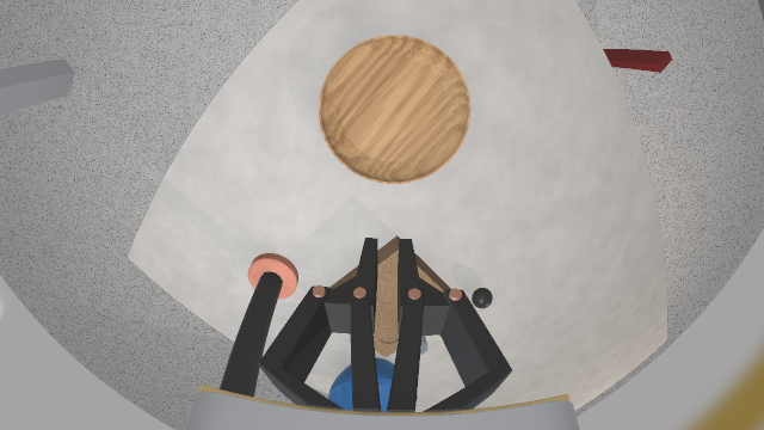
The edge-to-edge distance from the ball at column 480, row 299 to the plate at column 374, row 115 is 25 cm.
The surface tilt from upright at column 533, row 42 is 90 degrees.
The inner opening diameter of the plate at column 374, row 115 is 19 cm.
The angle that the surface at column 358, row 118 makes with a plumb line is 90 degrees.
